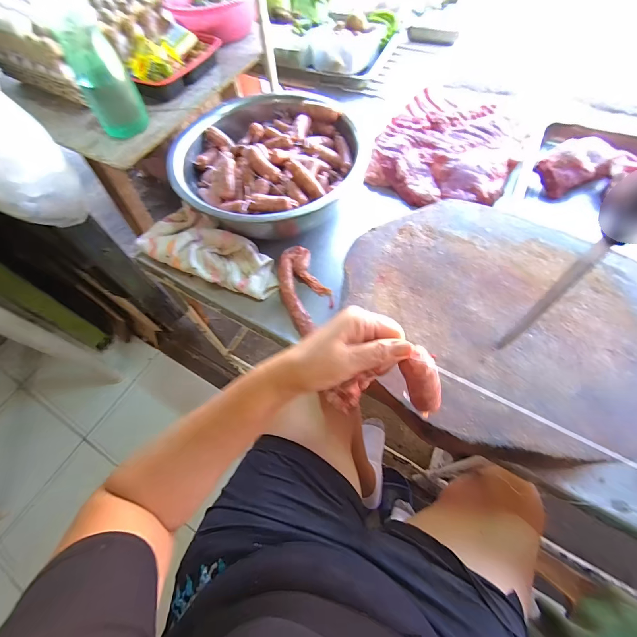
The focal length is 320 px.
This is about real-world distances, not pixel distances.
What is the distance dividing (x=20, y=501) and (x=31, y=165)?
3.527 ft

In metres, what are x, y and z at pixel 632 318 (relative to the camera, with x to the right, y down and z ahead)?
(0.419, 0.001, 0.433)

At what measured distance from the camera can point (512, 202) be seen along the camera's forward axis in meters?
0.71

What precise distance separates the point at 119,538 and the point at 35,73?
2.936 feet

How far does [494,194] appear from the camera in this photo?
658 mm

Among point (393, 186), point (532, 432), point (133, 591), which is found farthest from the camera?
point (393, 186)

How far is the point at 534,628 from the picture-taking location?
48.9 centimetres

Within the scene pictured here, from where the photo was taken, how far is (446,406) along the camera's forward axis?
390 millimetres

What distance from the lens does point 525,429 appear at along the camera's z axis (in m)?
0.37

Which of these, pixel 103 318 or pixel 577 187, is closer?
pixel 577 187

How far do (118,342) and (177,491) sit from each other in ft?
3.97

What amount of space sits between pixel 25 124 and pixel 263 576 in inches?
30.50

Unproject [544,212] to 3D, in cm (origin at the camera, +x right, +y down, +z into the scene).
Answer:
(48.4, -22.7, 69.3)

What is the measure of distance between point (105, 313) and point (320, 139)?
1043mm

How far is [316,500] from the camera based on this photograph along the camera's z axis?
17.94 inches

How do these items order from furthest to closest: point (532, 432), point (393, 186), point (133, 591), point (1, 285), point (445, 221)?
point (1, 285)
point (393, 186)
point (445, 221)
point (532, 432)
point (133, 591)

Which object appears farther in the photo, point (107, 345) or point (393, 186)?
point (107, 345)

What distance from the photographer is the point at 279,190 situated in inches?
22.62

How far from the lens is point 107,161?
59.6cm

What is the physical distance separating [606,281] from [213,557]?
25.96 inches

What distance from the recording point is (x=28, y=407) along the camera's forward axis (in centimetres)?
121.4

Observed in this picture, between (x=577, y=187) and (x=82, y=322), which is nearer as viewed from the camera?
(x=577, y=187)

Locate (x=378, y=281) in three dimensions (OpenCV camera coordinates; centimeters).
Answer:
(9.1, -5.7, 48.6)
